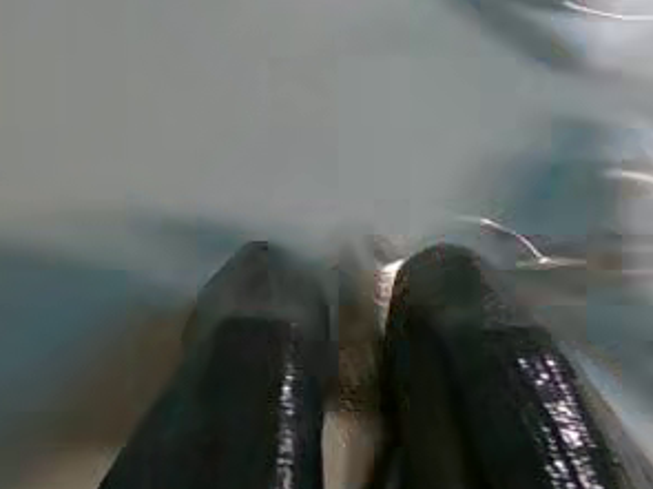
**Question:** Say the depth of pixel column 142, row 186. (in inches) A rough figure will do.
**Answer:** 5in.

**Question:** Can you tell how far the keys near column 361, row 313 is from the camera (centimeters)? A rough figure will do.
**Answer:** 12cm.

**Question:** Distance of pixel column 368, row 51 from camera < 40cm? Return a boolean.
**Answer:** True

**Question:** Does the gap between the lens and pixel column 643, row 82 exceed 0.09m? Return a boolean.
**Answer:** True

